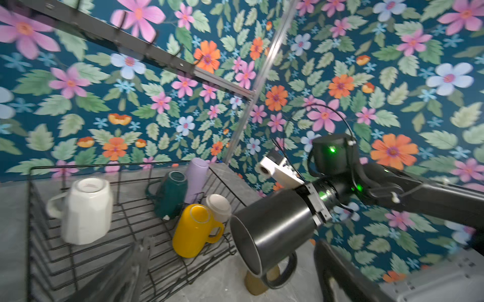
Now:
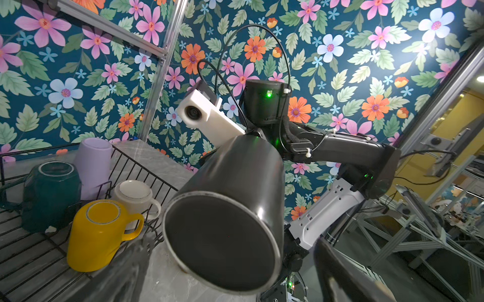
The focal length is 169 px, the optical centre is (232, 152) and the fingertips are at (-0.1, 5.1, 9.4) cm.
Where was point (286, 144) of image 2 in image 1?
[363, 190]
